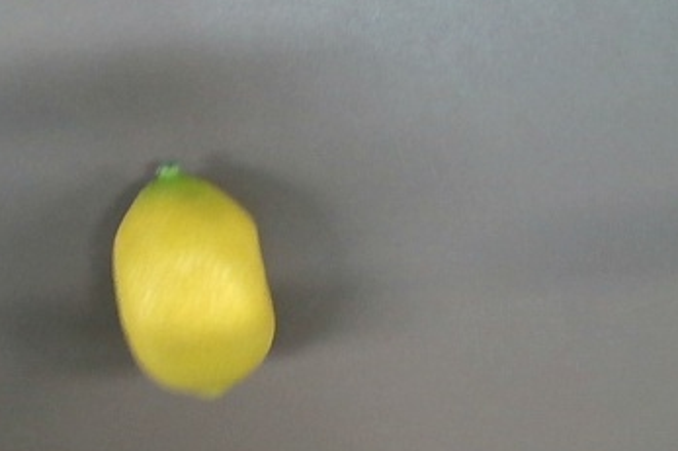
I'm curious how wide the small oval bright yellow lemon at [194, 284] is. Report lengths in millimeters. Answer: 62 millimeters
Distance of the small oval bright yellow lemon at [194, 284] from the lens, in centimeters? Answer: 28.8 centimeters
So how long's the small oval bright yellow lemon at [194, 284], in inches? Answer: 3.9 inches
